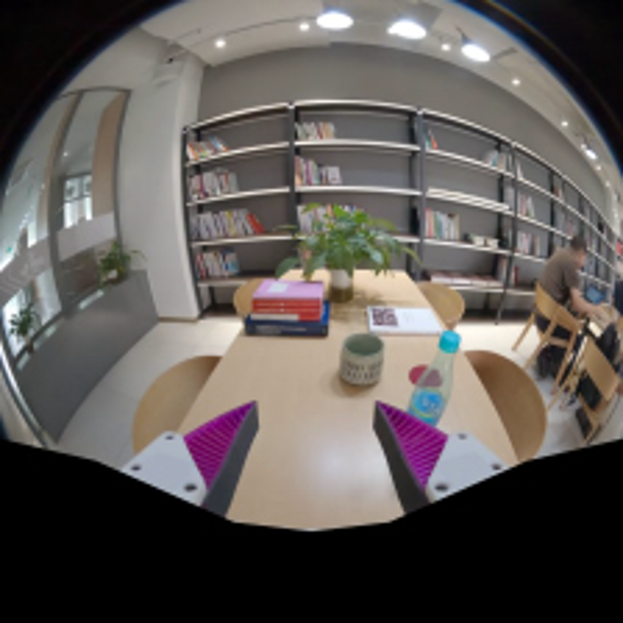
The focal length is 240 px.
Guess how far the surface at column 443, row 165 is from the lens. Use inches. 70 inches
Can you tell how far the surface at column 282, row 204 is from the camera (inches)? 86 inches
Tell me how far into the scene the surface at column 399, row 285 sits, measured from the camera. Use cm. 110 centimeters
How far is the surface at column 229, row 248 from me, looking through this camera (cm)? 244 centimeters
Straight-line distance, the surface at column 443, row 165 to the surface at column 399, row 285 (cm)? 169 centimeters
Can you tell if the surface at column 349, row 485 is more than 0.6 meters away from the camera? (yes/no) no
